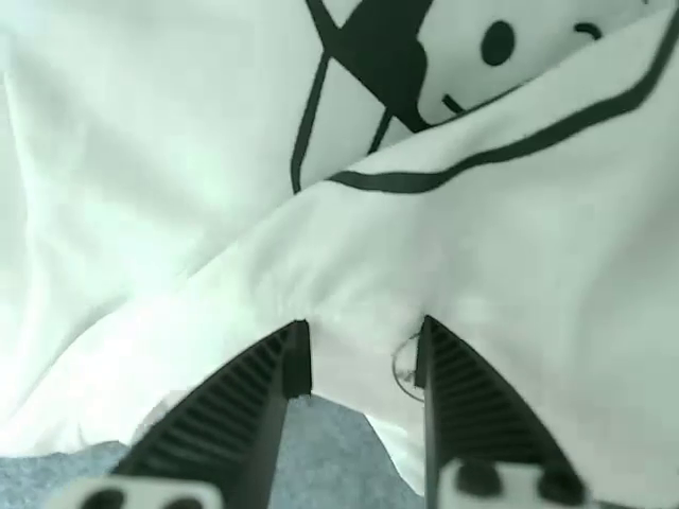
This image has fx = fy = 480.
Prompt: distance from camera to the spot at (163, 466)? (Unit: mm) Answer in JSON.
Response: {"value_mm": 83}

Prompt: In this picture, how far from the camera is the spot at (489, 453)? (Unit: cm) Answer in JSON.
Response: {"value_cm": 8.3}

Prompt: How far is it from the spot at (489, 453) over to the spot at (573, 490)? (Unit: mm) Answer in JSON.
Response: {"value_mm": 13}

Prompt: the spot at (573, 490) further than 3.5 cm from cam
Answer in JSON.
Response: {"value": true}

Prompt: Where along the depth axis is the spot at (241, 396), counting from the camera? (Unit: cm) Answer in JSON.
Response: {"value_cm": 10.1}

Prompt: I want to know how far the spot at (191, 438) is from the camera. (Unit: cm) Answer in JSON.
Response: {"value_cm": 8.9}

